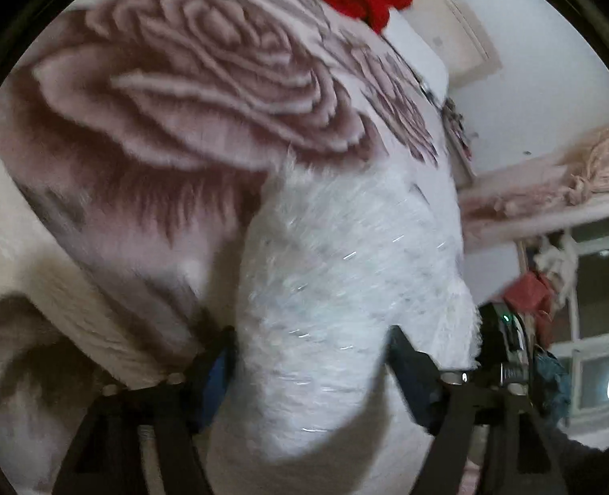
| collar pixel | collar not found |
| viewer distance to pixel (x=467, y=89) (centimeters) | 105 |
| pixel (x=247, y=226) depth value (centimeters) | 17 |
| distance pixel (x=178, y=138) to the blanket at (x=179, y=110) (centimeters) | 3 |
